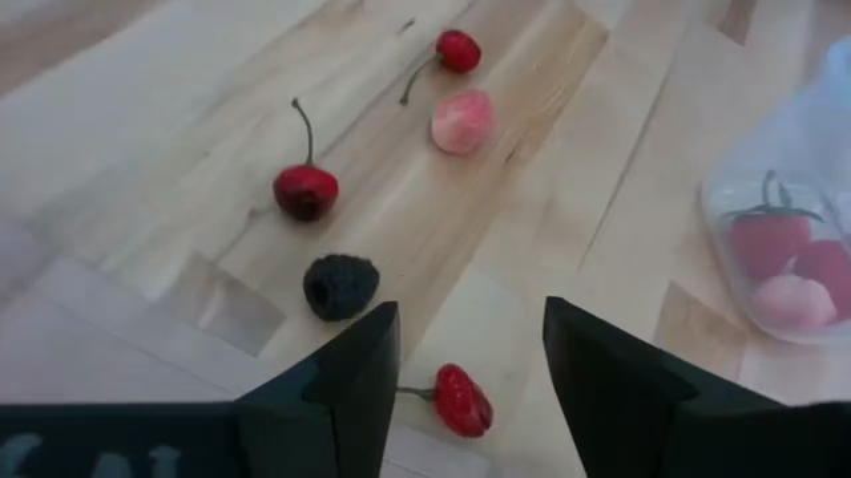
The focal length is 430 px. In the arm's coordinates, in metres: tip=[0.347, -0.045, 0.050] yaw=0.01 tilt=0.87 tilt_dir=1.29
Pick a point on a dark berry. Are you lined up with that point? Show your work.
Dark berry: at (341, 287)
Spot straight below the gripper: (409, 360)
Offset right in the image ≈ -0.029 m
Offset up in the image ≈ 0.018 m
Image right, in the arm's axes = (cos(yaw), sin(yaw)) = (cos(0.01), sin(0.01)) = (1.000, 0.010)
Image up, in the arm's axes = (-sin(yaw), cos(yaw)) = (-0.010, 1.000)
Move = offset right × image right + offset up × image up = -0.029 × (1.000, 0.010) + 0.018 × (-0.010, 1.000) = (-0.029, 0.018) m
Target = tip + move = (0.347, -0.045) + (-0.029, 0.018) = (0.318, -0.027) m
Distance to move = √((-0.029)² + 0.018²) = 0.034 m
Lined up (within 0.02 m)? 0.034 ≥ 0.02, so no
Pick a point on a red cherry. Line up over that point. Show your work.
Red cherry: at (463, 401)
Spot straight below the gripper: (409, 360)
Offset right in the image ≈ 0.016 m
Offset up in the image ≈ -0.015 m
Image right, in the arm's axes = (cos(yaw), sin(yaw)) = (cos(0.01), sin(0.01)) = (1.000, 0.010)
Image up, in the arm's axes = (-sin(yaw), cos(yaw)) = (-0.010, 1.000)
Move = offset right × image right + offset up × image up = 0.016 × (1.000, 0.010) + (-0.015) × (-0.010, 1.000) = (0.016, -0.015) m
Target = tip + move = (0.347, -0.045) + (0.016, -0.015) = (0.363, -0.060) m
Distance to move = √(0.016² + (-0.015)²) = 0.022 m
Lined up before moving (within 0.02 m)? 0.022 ≥ 0.02, so no
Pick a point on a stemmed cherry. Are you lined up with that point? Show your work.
Stemmed cherry: at (306, 193)
Spot straight below the gripper: (409, 360)
Offset right in the image ≈ -0.044 m
Offset up in the image ≈ 0.053 m
Image right, in the arm's axes = (cos(yaw), sin(yaw)) = (cos(0.01), sin(0.01)) = (1.000, 0.010)
Image up, in the arm's axes = (-sin(yaw), cos(yaw)) = (-0.010, 1.000)
Move = offset right × image right + offset up × image up = -0.044 × (1.000, 0.010) + 0.053 × (-0.010, 1.000) = (-0.045, 0.053) m
Target = tip + move = (0.347, -0.045) + (-0.045, 0.053) = (0.302, 0.008) m
Distance to move = √((-0.045)² + 0.053²) = 0.070 m
Lined up (within 0.02 m)? 0.070 ≥ 0.02, so no
